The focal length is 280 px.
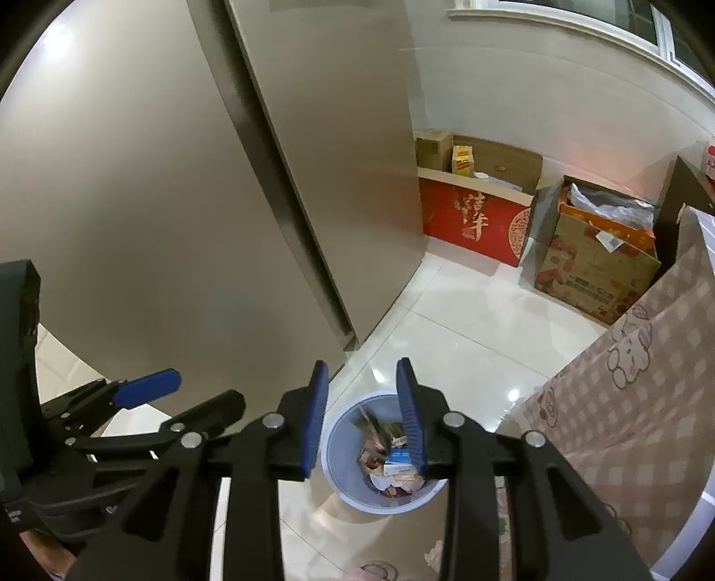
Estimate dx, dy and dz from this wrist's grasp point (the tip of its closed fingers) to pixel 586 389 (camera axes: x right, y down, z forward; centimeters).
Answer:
(22.3, 5.4, 6.4)

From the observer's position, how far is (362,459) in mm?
602

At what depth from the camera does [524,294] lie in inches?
34.03

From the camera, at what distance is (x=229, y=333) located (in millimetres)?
460

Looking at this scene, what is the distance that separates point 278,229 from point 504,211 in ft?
2.43

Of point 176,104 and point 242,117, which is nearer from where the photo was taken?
point 176,104

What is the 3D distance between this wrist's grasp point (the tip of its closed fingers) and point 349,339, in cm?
73.6

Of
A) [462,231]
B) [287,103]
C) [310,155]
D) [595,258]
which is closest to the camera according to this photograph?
[287,103]

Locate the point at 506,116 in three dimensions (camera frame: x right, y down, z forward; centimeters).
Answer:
(52.1, -65.5, 72.1)

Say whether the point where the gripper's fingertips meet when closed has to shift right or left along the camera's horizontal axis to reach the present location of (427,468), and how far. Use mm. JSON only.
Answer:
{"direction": "right", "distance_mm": 17}

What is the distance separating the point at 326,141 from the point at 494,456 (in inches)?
20.77

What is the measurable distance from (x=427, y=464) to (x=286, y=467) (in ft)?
0.13

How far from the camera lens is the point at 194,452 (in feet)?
0.20

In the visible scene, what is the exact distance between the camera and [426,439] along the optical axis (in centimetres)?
7.3

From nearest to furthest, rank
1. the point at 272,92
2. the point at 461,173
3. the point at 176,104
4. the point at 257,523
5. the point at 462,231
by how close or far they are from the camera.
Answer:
the point at 257,523, the point at 176,104, the point at 272,92, the point at 461,173, the point at 462,231

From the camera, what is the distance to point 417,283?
39.41 inches

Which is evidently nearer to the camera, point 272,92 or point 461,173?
point 272,92

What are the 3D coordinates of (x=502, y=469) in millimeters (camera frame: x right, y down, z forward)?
(43, 53, 64)

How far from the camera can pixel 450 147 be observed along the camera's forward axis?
0.86 meters

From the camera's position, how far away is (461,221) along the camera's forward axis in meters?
0.96

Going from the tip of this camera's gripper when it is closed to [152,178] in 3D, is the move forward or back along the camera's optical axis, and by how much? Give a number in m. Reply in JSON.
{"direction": "forward", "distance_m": 0.121}

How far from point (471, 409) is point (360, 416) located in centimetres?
33.4

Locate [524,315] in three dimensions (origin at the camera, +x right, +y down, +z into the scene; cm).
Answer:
(55.3, 5.7, 81.5)

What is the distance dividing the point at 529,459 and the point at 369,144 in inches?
24.86

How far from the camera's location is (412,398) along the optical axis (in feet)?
0.31

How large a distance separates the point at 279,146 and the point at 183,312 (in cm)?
30.7
